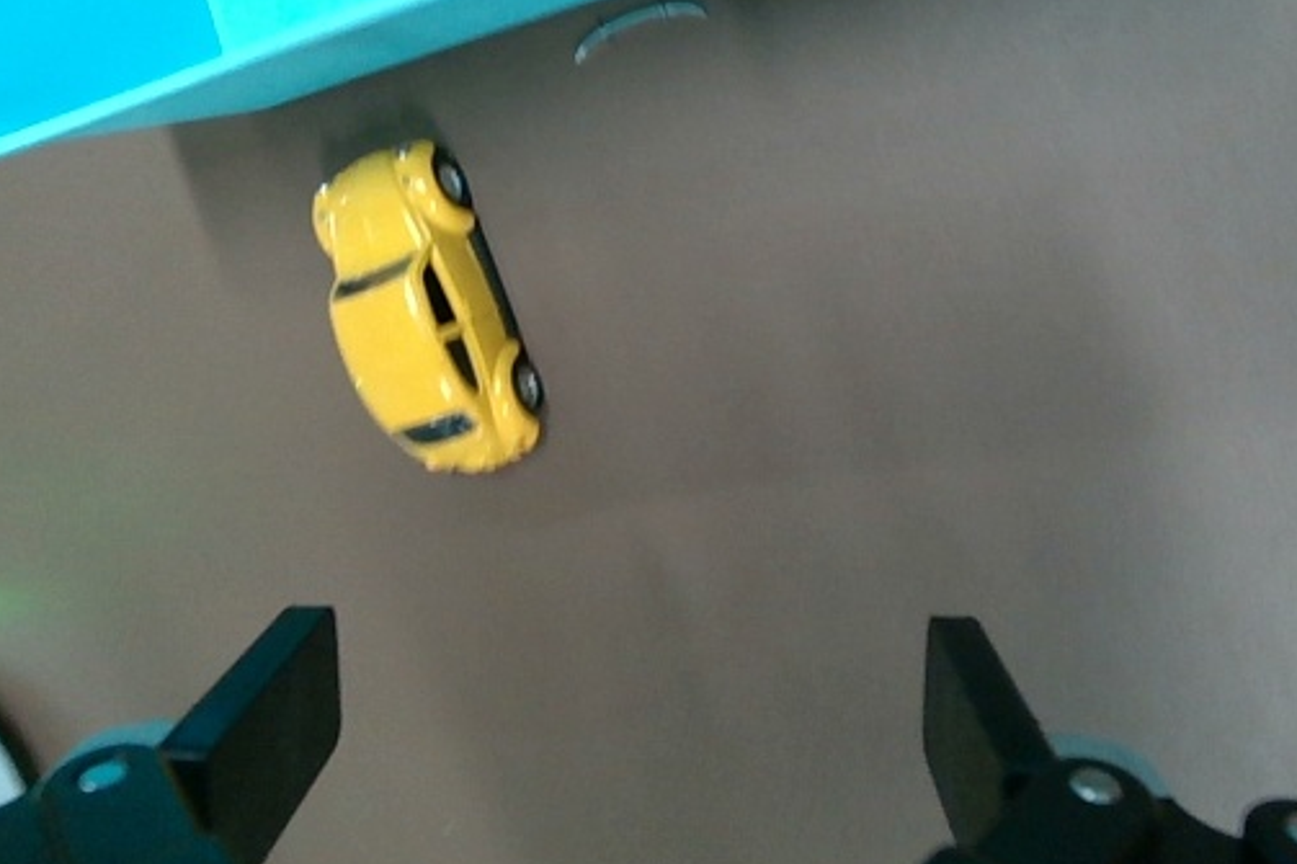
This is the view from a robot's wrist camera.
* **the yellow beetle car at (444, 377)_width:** 0.051 metres
